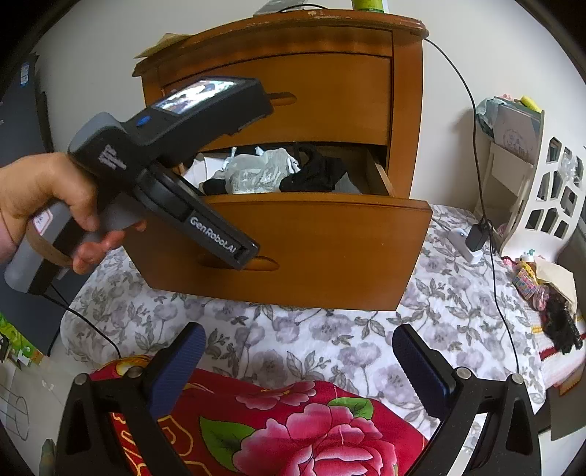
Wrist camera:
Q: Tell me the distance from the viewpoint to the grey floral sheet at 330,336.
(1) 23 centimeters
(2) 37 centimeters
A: (2) 37 centimeters
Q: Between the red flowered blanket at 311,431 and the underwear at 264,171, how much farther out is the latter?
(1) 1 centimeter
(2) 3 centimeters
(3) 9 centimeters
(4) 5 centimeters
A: (3) 9 centimeters
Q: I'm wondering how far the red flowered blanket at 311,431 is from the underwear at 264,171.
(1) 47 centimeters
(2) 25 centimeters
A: (2) 25 centimeters
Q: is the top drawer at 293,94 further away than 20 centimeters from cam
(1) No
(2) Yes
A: (2) Yes
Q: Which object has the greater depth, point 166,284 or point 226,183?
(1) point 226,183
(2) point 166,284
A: (2) point 166,284
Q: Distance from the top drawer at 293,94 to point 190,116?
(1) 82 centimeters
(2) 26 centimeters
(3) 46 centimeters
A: (2) 26 centimeters
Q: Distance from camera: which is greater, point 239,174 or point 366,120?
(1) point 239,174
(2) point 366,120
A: (2) point 366,120
